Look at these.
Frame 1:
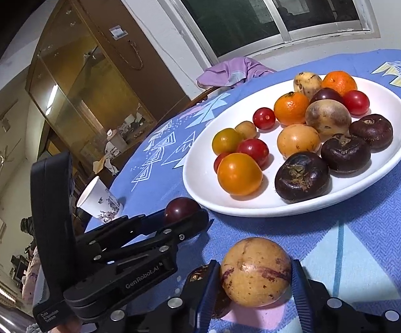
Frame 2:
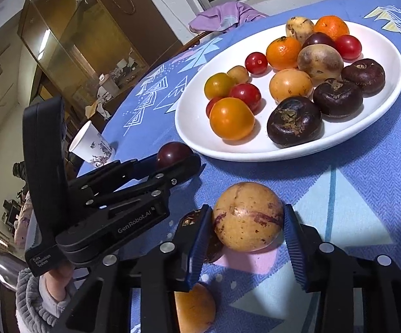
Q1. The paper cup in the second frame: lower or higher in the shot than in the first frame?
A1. higher

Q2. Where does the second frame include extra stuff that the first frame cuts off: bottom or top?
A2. bottom

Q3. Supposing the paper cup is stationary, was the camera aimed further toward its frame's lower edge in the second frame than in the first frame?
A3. yes

